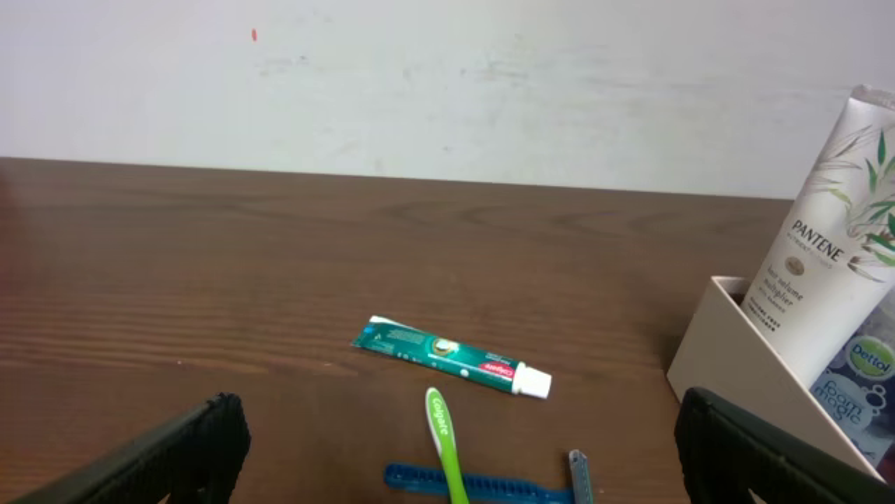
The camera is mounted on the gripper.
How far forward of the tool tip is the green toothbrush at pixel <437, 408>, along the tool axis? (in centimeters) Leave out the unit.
13.7
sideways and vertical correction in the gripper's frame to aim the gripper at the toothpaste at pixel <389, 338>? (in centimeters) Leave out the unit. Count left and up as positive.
[+4.5, -13.1]
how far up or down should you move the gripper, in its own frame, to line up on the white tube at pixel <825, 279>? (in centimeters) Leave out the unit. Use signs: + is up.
-3.7
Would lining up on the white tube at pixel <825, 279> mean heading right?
yes
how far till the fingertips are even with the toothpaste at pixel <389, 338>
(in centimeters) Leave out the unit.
20.2
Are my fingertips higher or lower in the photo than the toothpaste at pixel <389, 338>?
lower
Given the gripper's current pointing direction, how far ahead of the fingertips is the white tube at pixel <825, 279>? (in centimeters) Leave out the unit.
12.4
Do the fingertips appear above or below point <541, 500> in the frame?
above
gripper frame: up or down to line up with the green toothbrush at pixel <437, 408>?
down
